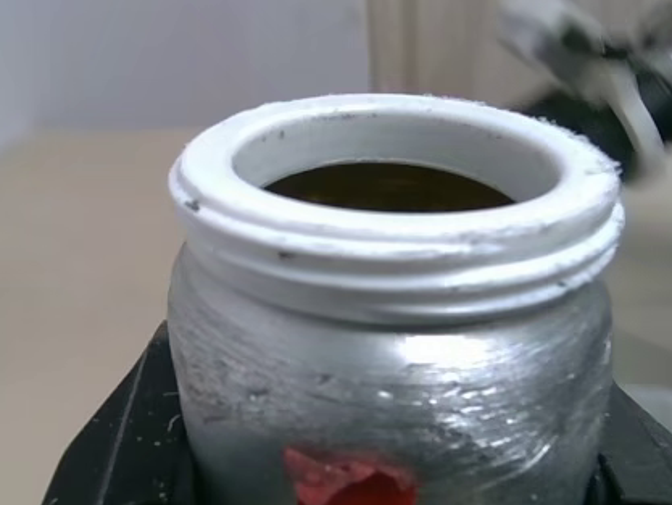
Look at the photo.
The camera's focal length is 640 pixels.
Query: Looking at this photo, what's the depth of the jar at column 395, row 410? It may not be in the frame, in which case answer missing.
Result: 53 mm
